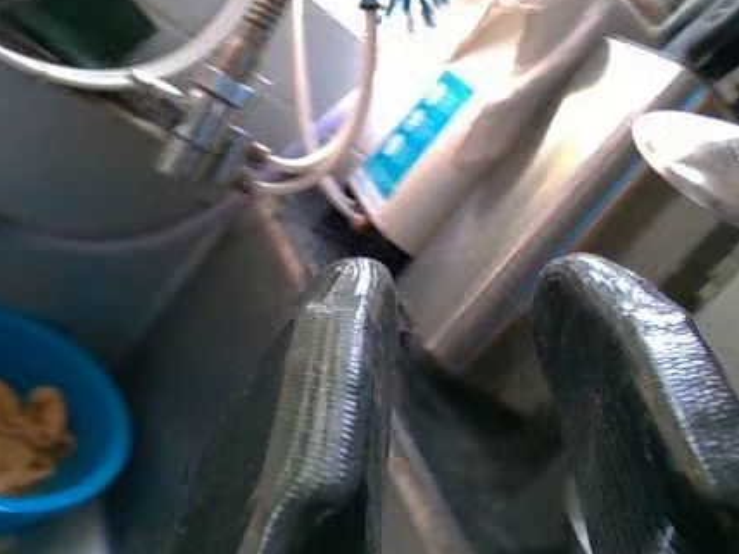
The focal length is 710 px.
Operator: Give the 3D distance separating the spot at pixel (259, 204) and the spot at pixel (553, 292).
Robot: 41.6 cm.
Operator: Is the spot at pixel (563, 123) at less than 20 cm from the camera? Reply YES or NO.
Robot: NO.
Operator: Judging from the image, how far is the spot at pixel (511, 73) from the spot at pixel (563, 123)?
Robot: 5.9 cm.
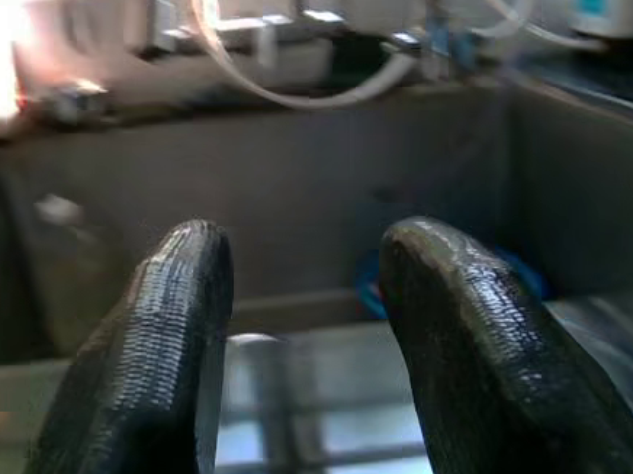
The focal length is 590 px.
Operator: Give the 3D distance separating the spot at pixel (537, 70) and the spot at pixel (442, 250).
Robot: 54.0 cm.
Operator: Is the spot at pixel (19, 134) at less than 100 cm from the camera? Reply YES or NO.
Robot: YES.
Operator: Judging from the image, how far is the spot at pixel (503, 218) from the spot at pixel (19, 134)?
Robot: 51.8 cm.
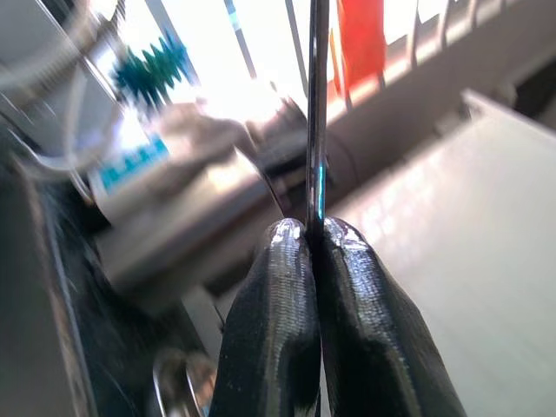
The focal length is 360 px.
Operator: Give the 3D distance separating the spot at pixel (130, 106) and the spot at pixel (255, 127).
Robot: 22.0 cm.
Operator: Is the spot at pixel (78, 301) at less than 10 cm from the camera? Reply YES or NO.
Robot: NO.
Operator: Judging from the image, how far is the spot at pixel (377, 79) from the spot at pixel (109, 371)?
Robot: 74.1 cm.
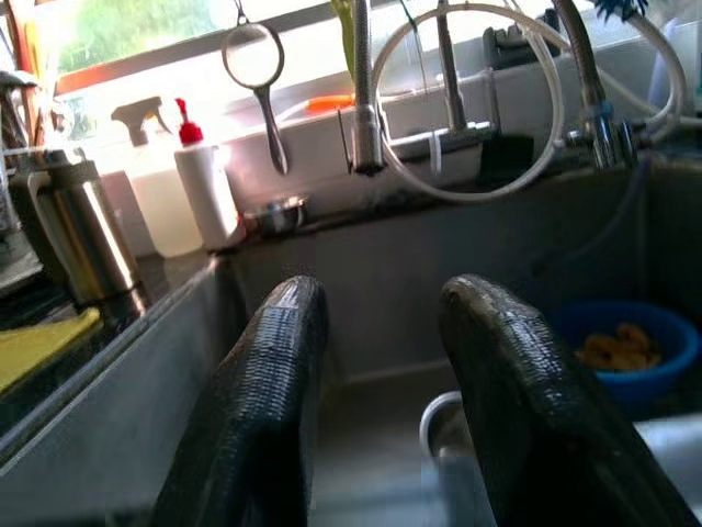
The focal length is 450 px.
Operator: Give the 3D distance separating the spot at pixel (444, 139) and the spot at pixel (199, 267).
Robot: 33.8 cm.
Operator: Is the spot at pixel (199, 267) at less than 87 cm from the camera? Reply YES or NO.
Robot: YES.
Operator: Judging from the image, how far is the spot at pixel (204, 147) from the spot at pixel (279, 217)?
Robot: 12.8 cm.
